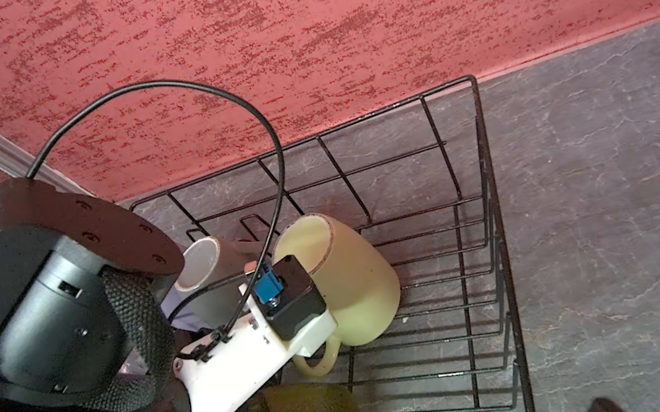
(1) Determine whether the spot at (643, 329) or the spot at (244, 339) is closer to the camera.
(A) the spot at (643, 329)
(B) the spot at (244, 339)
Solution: B
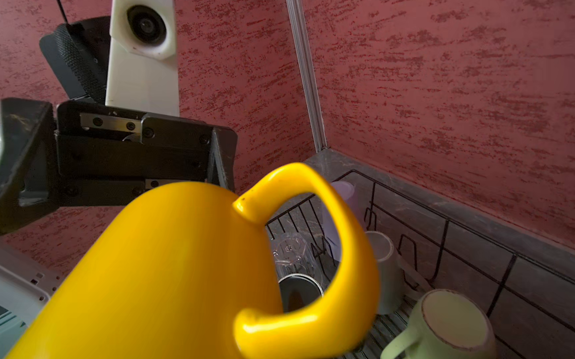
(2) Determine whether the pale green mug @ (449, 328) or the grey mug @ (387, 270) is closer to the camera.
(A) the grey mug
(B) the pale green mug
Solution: B
